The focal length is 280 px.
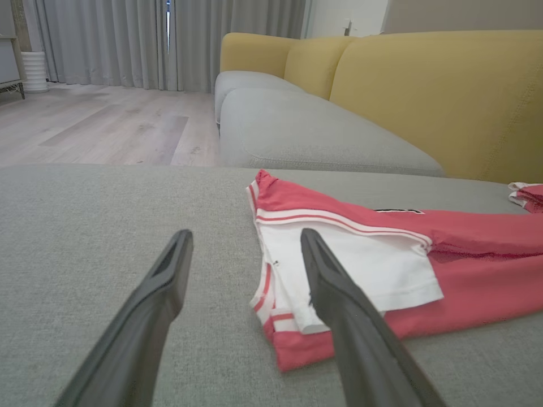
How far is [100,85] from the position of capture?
10.328 feet

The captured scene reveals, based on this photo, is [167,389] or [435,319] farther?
[435,319]

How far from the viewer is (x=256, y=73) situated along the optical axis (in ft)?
7.523

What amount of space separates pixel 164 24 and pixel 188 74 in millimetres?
561

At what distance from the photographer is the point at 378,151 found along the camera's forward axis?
716 mm

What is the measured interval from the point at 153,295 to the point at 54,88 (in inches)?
146.11

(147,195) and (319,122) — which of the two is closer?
(147,195)

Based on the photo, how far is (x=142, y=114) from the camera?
7.053 feet

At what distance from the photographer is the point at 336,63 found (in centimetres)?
159.5

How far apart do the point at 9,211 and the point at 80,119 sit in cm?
199.4

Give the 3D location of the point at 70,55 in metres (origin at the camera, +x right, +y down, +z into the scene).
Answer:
(-2.302, -1.722, 2.964)

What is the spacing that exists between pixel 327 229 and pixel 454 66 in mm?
807

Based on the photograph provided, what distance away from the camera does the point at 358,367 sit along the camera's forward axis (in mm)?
62

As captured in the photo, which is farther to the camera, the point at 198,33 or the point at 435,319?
the point at 198,33

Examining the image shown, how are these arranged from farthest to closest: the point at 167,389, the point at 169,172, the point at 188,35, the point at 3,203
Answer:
the point at 188,35 → the point at 169,172 → the point at 3,203 → the point at 167,389

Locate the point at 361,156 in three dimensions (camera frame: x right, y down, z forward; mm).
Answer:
(213, -111, 685)

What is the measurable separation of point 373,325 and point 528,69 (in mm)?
839

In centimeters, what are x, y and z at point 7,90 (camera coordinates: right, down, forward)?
(-250.6, -109.3, 235.1)

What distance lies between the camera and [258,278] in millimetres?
223

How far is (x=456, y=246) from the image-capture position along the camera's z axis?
28.8cm

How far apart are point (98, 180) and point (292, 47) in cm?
256.6

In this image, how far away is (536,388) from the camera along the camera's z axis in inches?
7.27

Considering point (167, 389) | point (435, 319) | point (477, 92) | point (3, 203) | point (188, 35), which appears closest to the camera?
point (167, 389)
